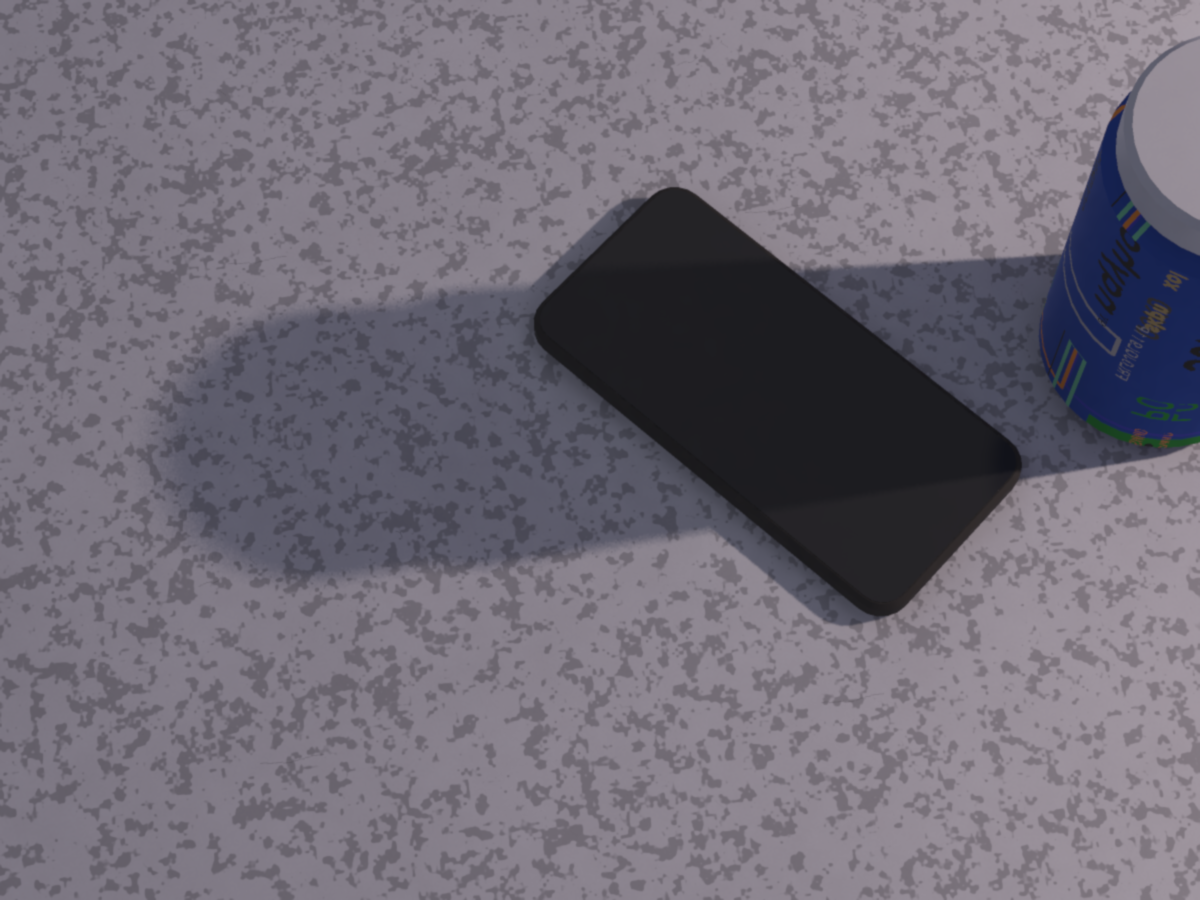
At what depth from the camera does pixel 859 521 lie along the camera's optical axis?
773mm

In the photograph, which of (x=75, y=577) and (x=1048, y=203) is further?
(x=1048, y=203)

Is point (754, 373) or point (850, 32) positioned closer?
point (754, 373)

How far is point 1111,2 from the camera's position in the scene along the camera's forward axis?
858mm

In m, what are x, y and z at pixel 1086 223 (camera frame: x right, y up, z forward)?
(0.136, 0.063, 0.725)

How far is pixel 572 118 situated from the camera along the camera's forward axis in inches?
33.03

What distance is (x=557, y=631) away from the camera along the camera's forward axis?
76.8 cm

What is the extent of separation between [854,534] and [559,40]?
0.20 m

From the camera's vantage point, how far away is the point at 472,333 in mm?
808

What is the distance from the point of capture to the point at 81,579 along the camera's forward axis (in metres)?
0.77

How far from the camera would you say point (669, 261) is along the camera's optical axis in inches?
31.84

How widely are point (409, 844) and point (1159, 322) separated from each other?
10.17 inches

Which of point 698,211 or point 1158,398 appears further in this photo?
point 698,211

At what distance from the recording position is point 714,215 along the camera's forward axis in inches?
32.10

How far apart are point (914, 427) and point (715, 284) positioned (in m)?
0.08

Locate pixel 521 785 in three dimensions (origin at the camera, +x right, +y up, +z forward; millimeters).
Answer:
(-23, -97, 749)

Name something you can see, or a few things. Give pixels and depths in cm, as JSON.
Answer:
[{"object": "phone", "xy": [778, 400], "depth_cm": 78.9}]

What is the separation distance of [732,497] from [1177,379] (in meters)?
0.14
